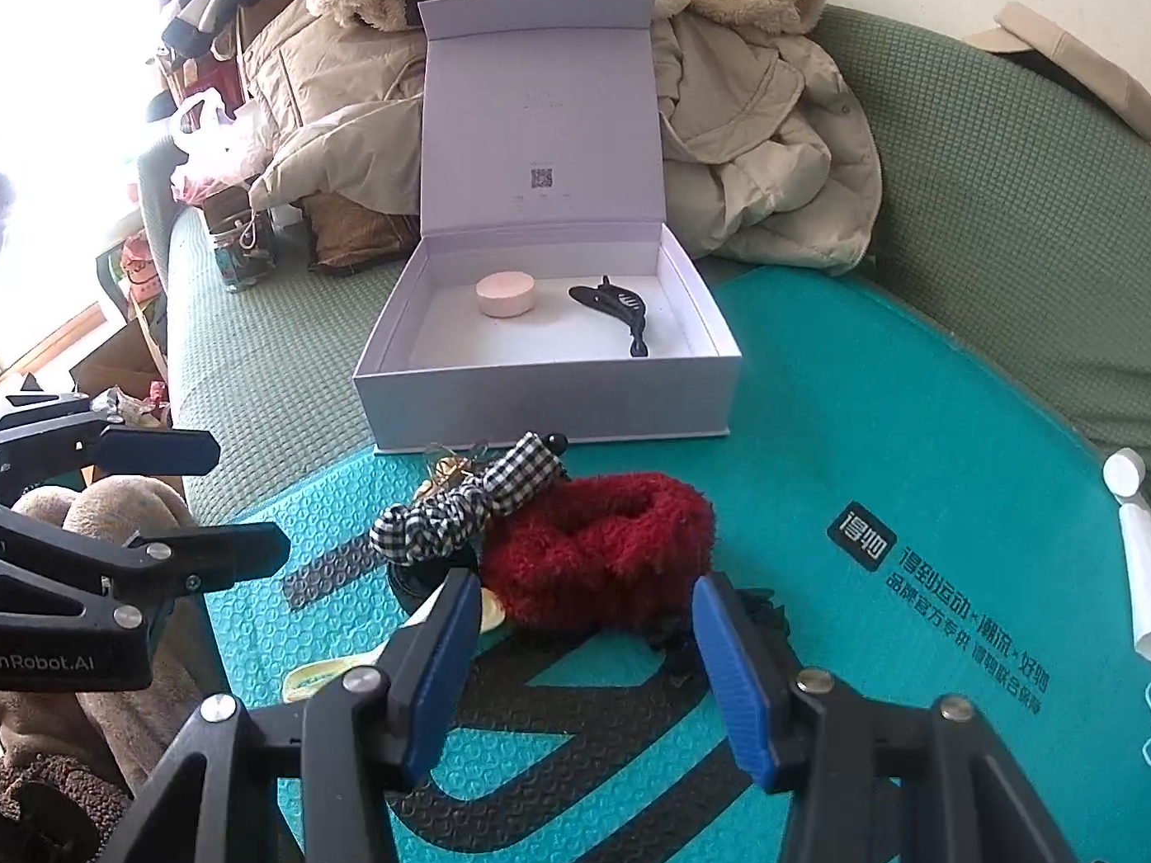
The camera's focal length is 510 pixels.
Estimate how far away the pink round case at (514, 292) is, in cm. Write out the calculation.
Physical size ≈ 5.0 cm
Edge pixels: (477, 302), (535, 287)
Size in pixels = √((535 − 477)² + (302 − 287)²) = 60 px
Distance from the camera = focal length × physical size ÷ size in pixels = 510 × 5.0 ÷ 60 = 42.5 cm
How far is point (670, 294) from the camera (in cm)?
42.4
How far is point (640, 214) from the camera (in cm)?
43.1
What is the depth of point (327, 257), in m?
0.494
